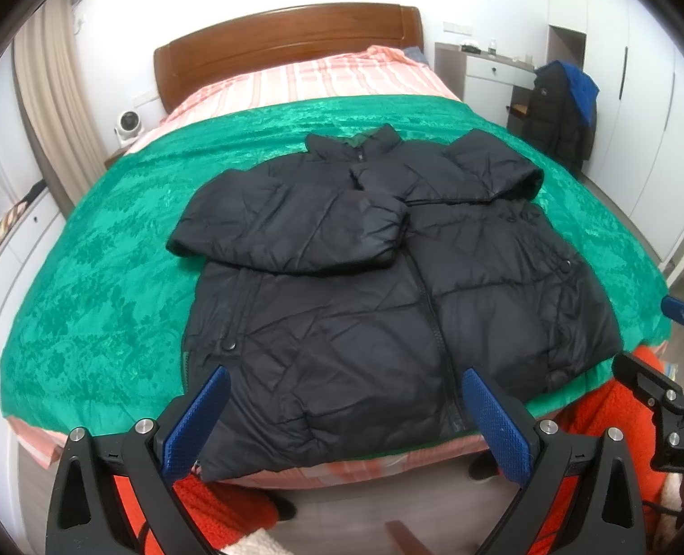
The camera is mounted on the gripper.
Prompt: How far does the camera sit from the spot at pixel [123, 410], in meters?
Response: 0.228 m

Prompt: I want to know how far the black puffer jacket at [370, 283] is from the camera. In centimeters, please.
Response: 28.3 cm

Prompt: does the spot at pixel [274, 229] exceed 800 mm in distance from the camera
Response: no

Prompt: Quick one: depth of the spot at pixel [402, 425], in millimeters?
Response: 207 mm

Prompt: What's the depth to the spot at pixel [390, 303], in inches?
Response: 10.4 in

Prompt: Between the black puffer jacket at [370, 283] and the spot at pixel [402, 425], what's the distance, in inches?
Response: 5.6 in

